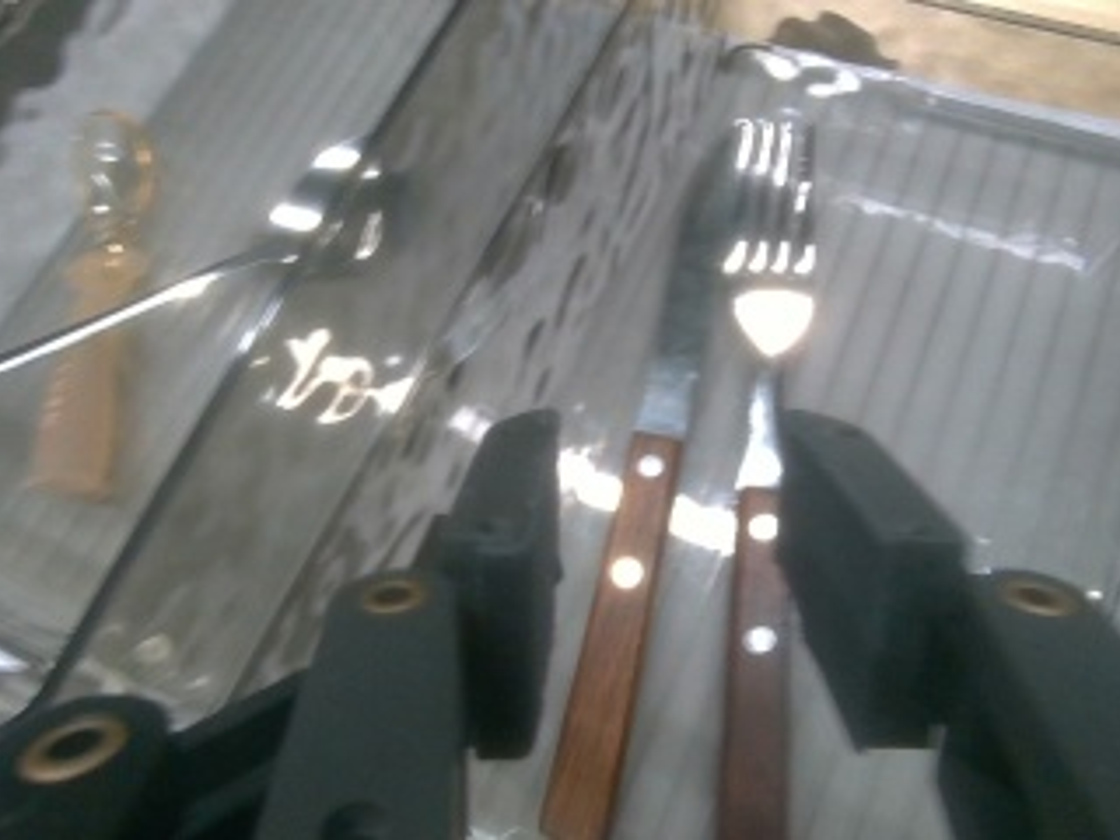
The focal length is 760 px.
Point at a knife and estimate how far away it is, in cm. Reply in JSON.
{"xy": [610, 670], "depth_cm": 18.3}
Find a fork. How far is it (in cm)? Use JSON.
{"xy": [775, 253], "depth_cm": 22.7}
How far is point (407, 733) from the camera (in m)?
0.053
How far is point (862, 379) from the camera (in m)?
0.210
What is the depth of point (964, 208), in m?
0.225
